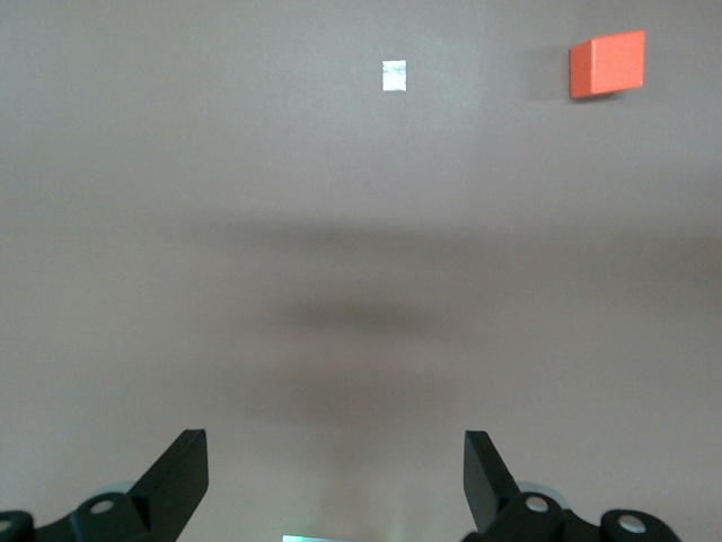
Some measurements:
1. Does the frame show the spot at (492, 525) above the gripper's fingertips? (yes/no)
No.
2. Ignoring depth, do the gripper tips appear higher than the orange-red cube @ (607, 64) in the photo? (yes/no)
No.
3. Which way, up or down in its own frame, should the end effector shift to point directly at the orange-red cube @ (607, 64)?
It's up in the gripper's frame.
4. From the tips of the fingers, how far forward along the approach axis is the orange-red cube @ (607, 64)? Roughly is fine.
11 inches along the approach axis.
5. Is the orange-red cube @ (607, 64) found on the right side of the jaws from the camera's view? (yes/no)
yes
